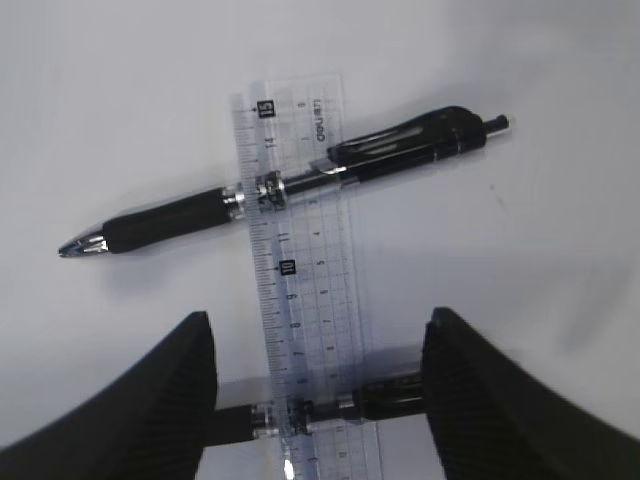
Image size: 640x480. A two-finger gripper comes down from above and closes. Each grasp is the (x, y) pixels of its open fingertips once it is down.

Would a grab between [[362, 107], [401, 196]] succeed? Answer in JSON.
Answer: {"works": true}

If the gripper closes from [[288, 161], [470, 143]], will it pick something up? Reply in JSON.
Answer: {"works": false, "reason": "too_narrow"}

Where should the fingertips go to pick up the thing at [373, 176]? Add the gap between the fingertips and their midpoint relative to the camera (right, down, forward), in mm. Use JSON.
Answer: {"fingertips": [[174, 117], [241, 291]], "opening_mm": 61, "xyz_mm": [-37, -4, 160]}

